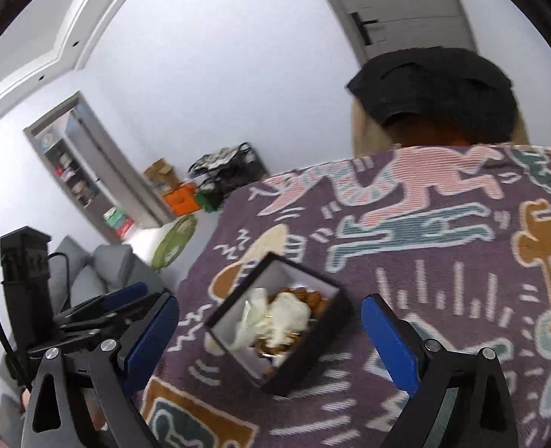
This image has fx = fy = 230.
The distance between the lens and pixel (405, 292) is 0.21 m.
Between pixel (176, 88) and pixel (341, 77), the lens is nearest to pixel (341, 77).
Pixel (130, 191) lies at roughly 2.45 m from the camera.
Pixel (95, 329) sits 0.11 m from the camera.
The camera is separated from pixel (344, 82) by 1.28 m.
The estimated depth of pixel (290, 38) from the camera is 1.14 m.
